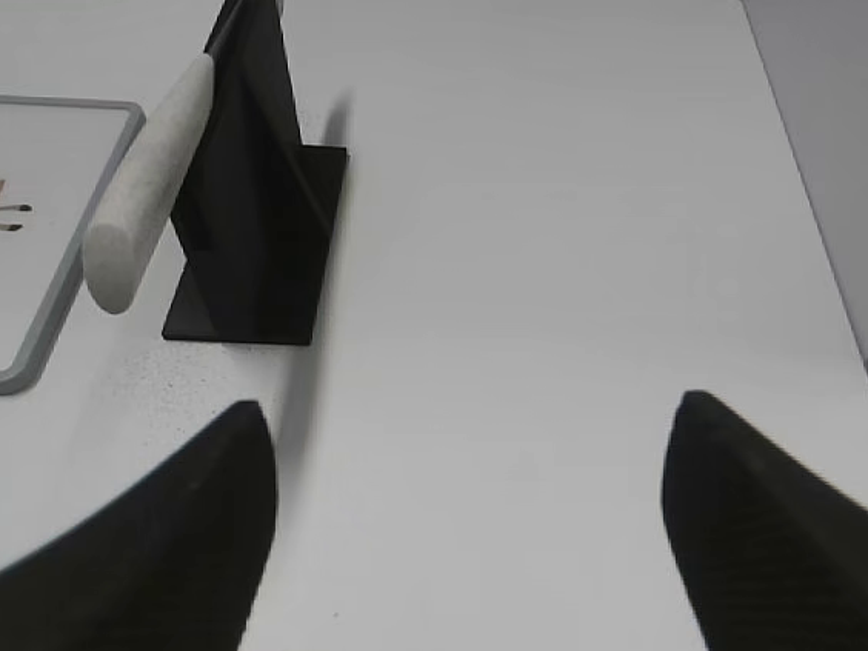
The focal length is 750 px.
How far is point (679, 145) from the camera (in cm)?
51.5
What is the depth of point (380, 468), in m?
0.362
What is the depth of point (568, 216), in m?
0.470
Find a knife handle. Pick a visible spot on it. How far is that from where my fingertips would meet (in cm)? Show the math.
Where the fingertips would meet: pixel (476, 459), depth ≈ 12.1 cm
Knife handle: pixel (130, 220), depth ≈ 25.8 cm
Ahead = object depth - fingertip depth = 25.8 - 12.1 = 13.7 cm
Right of the fingertips ≈ -11.9 cm
Down from the fingertips ≈ -5.3 cm
Total distance = √(ahead² + right² + down²) = √(13.7² + (-11.9)² + (-5.3)²) = 18.9 cm
